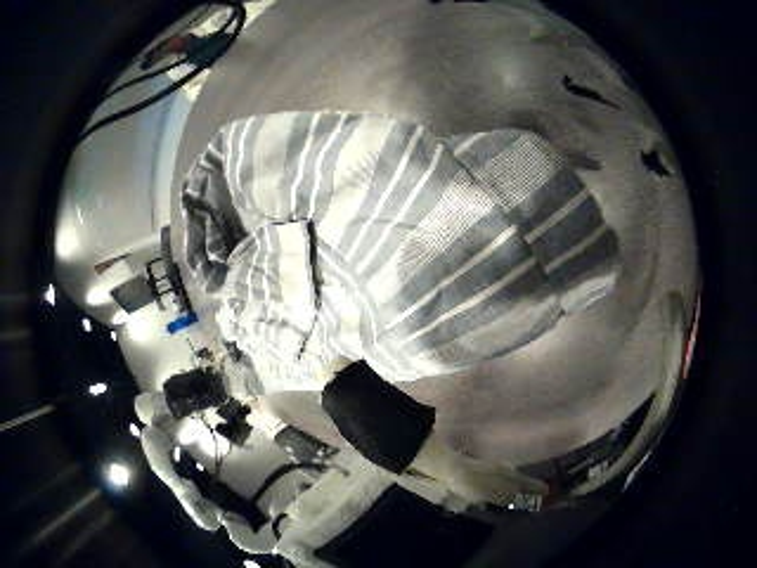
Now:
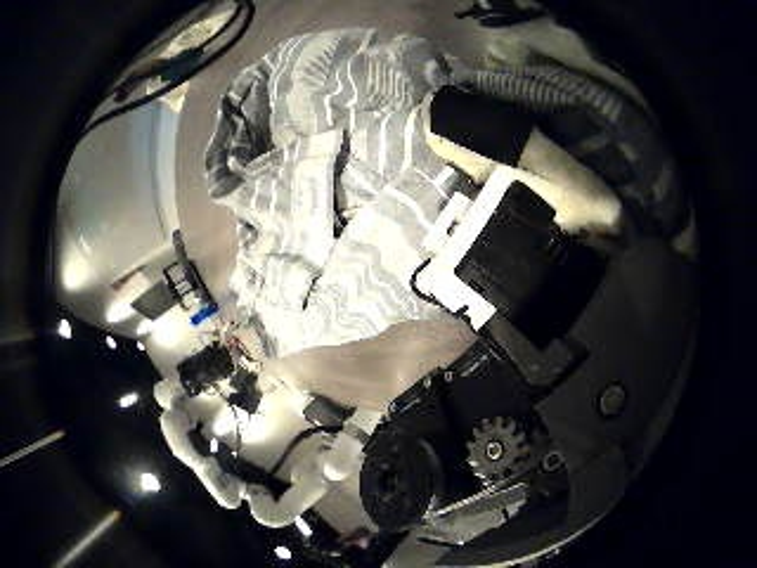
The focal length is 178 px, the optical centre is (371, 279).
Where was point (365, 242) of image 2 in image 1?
moved
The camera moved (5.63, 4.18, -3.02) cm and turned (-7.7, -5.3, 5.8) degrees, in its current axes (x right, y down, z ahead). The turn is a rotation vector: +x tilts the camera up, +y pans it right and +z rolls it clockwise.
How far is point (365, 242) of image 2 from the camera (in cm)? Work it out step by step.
Match in image 1: it moved, so can't triangulate
Depth by eye ≈ 15.5 cm
